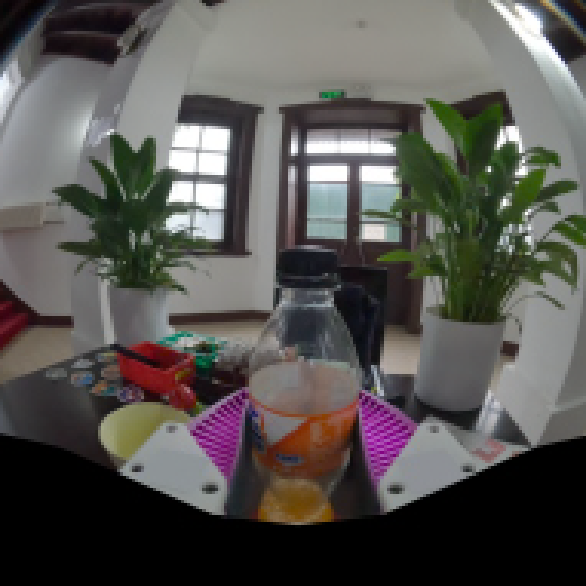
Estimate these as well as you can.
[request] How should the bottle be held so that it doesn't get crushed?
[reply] Gently, around its middle
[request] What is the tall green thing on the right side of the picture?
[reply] It is a leafy potted plant in a white pot.
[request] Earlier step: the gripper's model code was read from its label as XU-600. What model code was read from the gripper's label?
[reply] The model code was XU-600.
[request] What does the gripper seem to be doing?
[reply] Grasping or moving a bottle
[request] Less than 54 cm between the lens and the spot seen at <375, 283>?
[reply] No.
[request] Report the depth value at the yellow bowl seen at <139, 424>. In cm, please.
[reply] 21.1 cm.
